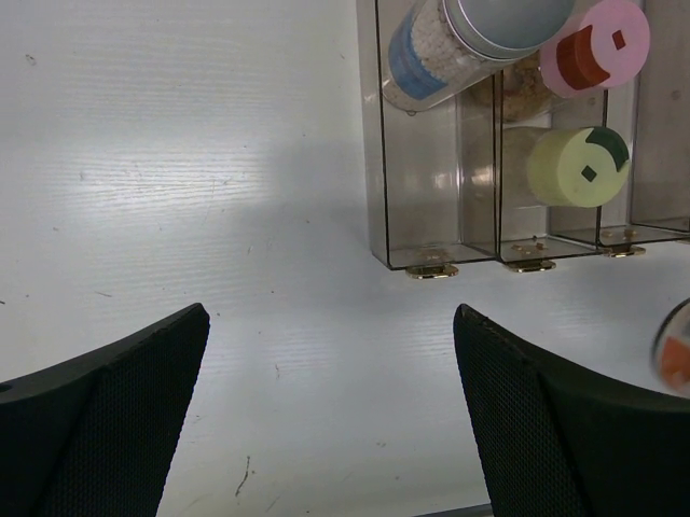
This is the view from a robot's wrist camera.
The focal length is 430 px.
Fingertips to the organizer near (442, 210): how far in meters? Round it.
~0.23 meters
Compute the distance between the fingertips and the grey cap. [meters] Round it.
~0.14 meters
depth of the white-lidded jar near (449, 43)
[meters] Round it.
~0.20 meters
